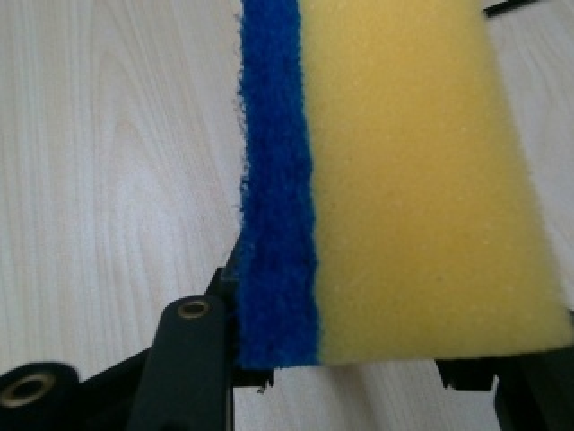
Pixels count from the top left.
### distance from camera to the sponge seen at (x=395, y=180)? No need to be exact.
The camera is 6 cm from the sponge seen at (x=395, y=180).

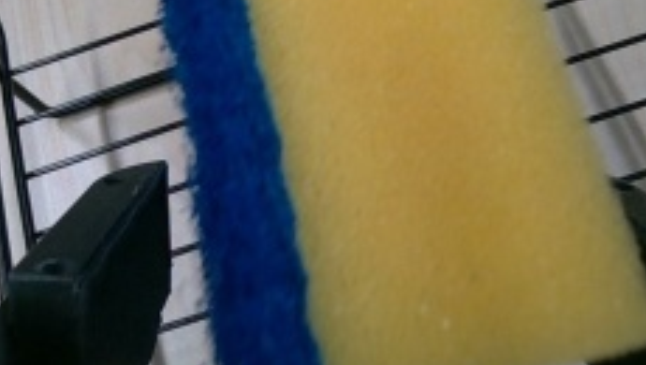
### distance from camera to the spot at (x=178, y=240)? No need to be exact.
The camera is 20 cm from the spot at (x=178, y=240).

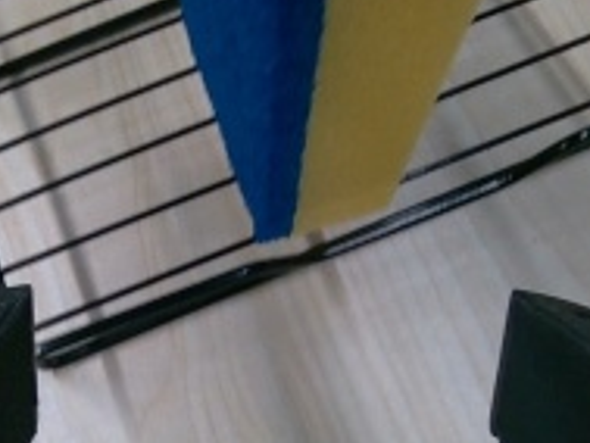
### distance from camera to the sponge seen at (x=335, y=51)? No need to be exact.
The camera is 11 cm from the sponge seen at (x=335, y=51).

